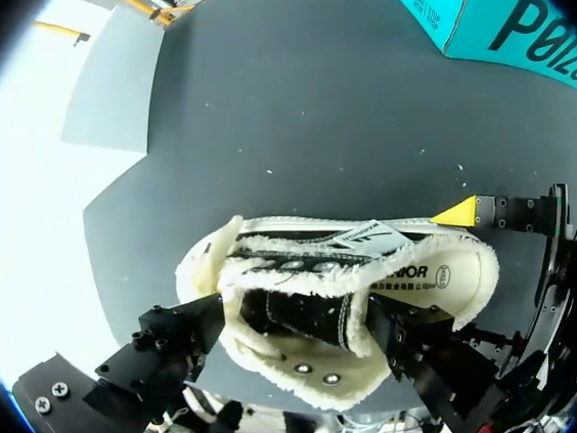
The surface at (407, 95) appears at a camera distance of 14.6 cm.
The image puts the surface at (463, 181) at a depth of 13.4 cm.
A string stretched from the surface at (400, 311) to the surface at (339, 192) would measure 11.3 cm.
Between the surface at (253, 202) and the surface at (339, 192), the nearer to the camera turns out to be the surface at (339, 192).
